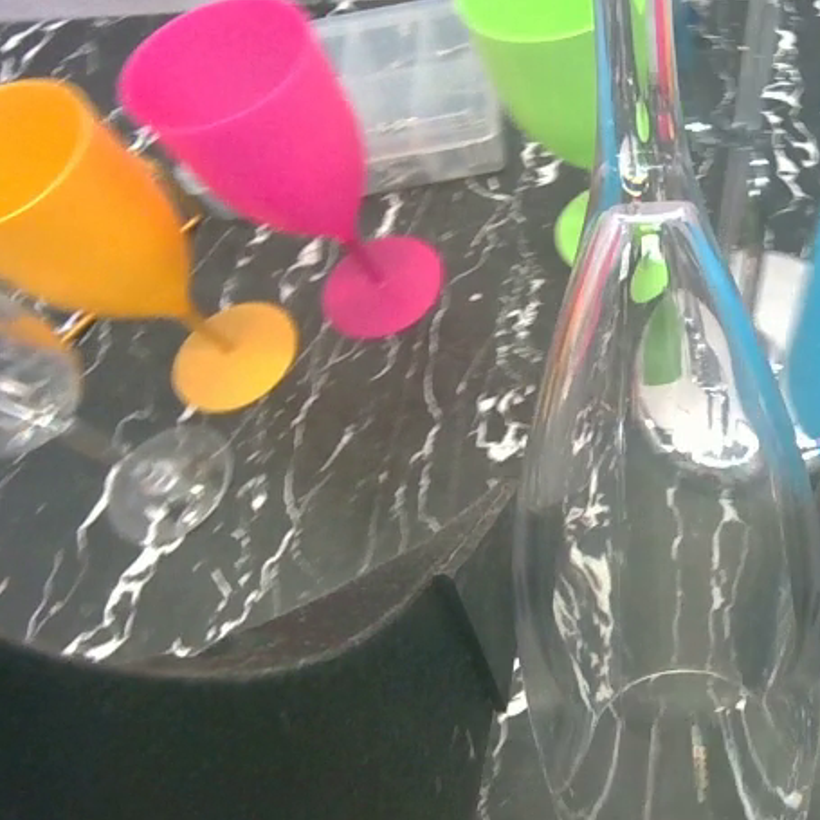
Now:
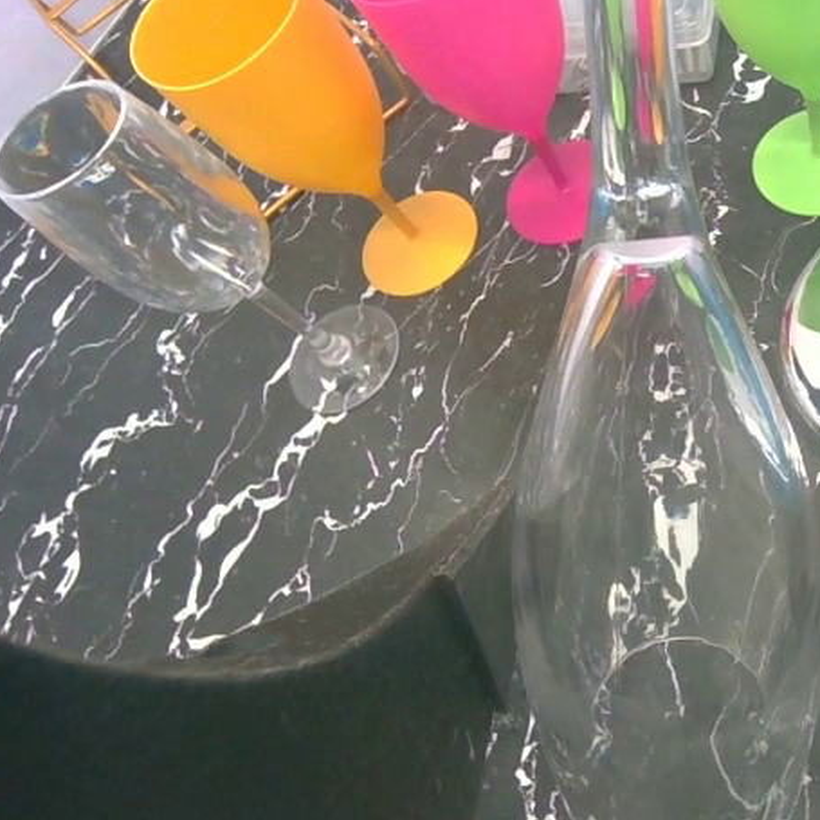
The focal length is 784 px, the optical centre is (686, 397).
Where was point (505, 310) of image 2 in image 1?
[339, 407]
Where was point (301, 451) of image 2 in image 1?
[135, 588]
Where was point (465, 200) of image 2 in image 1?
[277, 309]
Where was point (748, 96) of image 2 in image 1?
[542, 179]
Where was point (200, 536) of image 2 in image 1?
hidden
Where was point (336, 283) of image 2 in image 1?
[146, 411]
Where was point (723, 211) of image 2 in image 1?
[537, 284]
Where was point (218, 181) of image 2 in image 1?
[13, 320]
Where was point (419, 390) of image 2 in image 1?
[261, 500]
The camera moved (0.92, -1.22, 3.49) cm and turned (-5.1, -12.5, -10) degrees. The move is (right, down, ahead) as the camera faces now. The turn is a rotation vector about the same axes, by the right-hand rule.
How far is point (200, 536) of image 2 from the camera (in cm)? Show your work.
In image 1: hidden, so can't triangulate
Estimated depth ≈ 41.7 cm
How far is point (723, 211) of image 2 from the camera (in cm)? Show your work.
In image 1: (537, 284)
Lens distortion: small
Corrected for the turn = (537, 284) rotated by (5.1, 12.5, 10) degrees = (736, 204)
Shift in x = 736 - 723 = 13 px
Pixels from centre = 736 - 686 = 50 px
Depth = (focal length · move right - pixels from centre · move ahead) / shift = (784 · 0.92 - 50 · 3.49) / 13 = (721.28 - 174.5) / 13 = 546.78 / 13 = 42.1 cm
